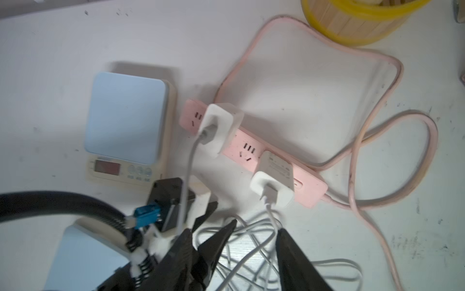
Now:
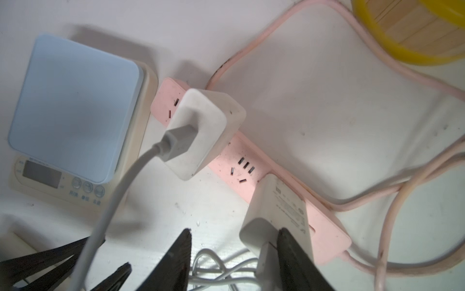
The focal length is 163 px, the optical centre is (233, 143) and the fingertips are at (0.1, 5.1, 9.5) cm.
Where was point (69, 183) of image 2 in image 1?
[126, 170]
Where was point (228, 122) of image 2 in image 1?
[234, 118]
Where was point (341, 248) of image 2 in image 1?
[322, 192]
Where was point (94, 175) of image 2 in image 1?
[144, 160]
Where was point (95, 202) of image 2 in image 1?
[146, 180]
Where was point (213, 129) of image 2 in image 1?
[226, 124]
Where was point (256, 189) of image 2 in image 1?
[258, 163]
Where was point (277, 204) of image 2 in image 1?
[270, 165]
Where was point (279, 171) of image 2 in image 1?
[272, 148]
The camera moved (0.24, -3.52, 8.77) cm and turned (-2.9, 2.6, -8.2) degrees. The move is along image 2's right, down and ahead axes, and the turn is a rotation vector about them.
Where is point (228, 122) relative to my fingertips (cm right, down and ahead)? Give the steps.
In image 1: (234, 118)
Lens distortion: small, but non-square pixels can throw off triangulation
Estimated depth ≈ 10.0 cm
Right of the camera = (x − centre x) × depth ÷ focal length = (228 − 233) × 10.0 ÷ 163 = -0.3 cm
Down from the camera = (y − centre y) × depth ÷ focal length = (122 − 143) × 10.0 ÷ 163 = -1.3 cm
From the fingertips = (right, down, depth) − fingertips = (-0.3, -1.3, 10.0) − (0.1, 5.1, 9.5) = (-0.4, -6.4, 0.5) cm
Between the fingers? no
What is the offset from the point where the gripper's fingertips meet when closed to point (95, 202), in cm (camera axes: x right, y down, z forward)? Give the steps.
In image 1: (146, 180)
Lens distortion: small
Without the rotation = (146, 180) rotated by (2.9, -2.6, 8.2) degrees = (133, 159)
Parallax in y = 159 − 202 = -43 px
Pixels from centre = 159 − 143 = 16 px
Depth = (focal length × move down − pixels from centre × move ahead) ÷ parallax = (163 × (-3.52) − 16 × 8.77) ÷ (-43) = (-573.76 − 140.32) ÷ (-43) = -714.08 ÷ (-43) = 16.6 cm
Right of the camera ≈ -14.1 cm
Down from the camera ≈ 5.6 cm
From the fingertips = (right, down, depth) − fingertips = (-14.1, 5.6, 16.6) − (0.1, 5.1, 9.5) = (-14.2, 0.5, 7.1) cm
Between the fingers? no
